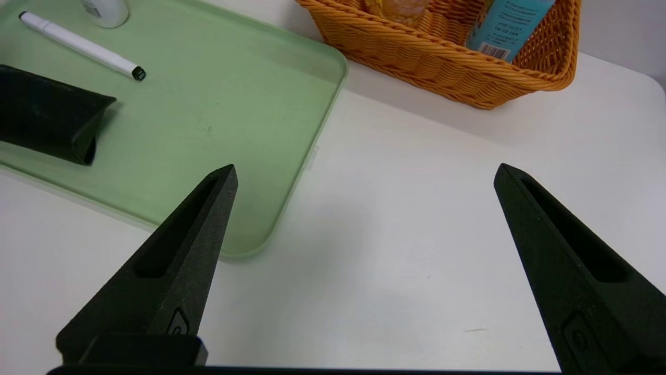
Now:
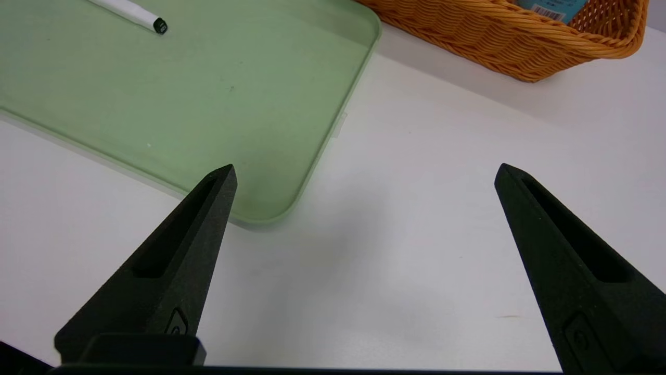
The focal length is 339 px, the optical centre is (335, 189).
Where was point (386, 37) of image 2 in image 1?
[352, 74]
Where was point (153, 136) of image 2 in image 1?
[135, 178]
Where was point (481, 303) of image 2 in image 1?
[452, 319]
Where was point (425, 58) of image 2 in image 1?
[390, 91]
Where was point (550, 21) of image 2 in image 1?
[495, 59]
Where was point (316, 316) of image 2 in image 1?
[298, 342]
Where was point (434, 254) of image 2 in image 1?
[406, 275]
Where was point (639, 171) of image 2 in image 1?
[587, 186]
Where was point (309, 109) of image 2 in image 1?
[284, 144]
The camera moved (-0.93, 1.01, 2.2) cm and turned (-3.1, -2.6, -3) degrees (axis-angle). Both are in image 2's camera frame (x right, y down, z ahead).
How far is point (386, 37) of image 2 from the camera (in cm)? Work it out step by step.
In image 1: (352, 74)
Lens distortion: small
With the camera's turn undone = (352, 74) rotated by (3.1, 2.6, 3) degrees = (375, 54)
Disparity in y = 54 - 37 = 17 px
Pixels from centre = 54 - 189 = -135 px
Depth = (focal length · move down - pixels from centre · move ahead) / disparity = (339 · 1.01 - (-135) · 2.2) / 17 = (342.39 - (-297)) / 17 = 639.39 / 17 = 37.6 cm
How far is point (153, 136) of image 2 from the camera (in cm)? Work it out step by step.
In image 1: (135, 178)
Lens distortion: small
With the camera's turn undone = (135, 178) rotated by (3.1, 2.6, 3) degrees = (156, 150)
Disparity in y = 150 - 136 = 14 px
Pixels from centre = 150 - 189 = -39 px
Depth = (focal length · move down - pixels from centre · move ahead) / disparity = (339 · 1.01 - (-39) · 2.2) / 14 = (342.39 - (-85.8)) / 14 = 428.19 / 14 = 30.6 cm
